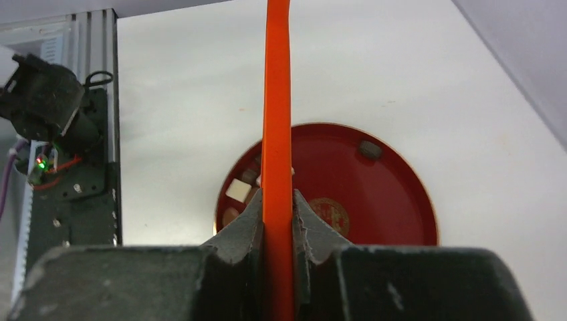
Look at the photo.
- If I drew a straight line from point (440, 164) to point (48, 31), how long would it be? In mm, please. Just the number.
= 765
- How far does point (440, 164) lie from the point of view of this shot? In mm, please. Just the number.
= 455
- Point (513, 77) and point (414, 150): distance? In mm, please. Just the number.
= 284
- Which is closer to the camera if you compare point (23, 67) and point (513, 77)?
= point (23, 67)
